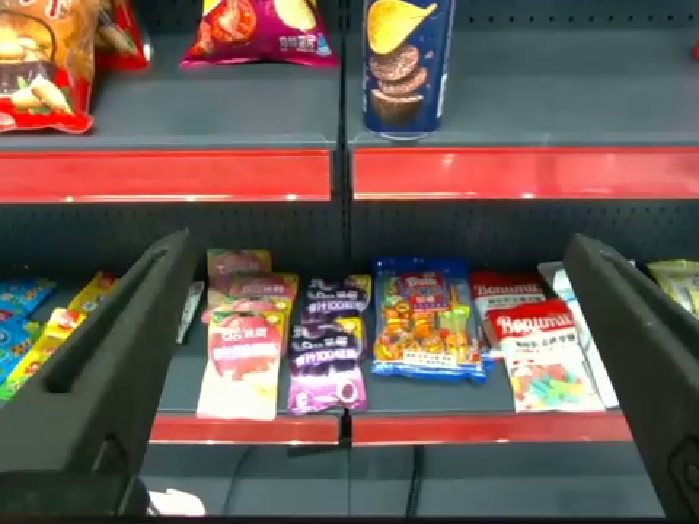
> Can you tell me whether the surface at (x=475, y=60) or the snack packets at (x=430, y=319) is closer to the camera?
the surface at (x=475, y=60)
> Can you tell me whether the surface at (x=29, y=99) or the surface at (x=436, y=309) is closer to the camera?
the surface at (x=29, y=99)
> Can you tell me whether the surface at (x=463, y=427) or the surface at (x=463, y=494) is closer to the camera?
the surface at (x=463, y=427)
> Can you tell me whether the surface at (x=109, y=240) or the surface at (x=206, y=389) is closer to the camera?
the surface at (x=206, y=389)
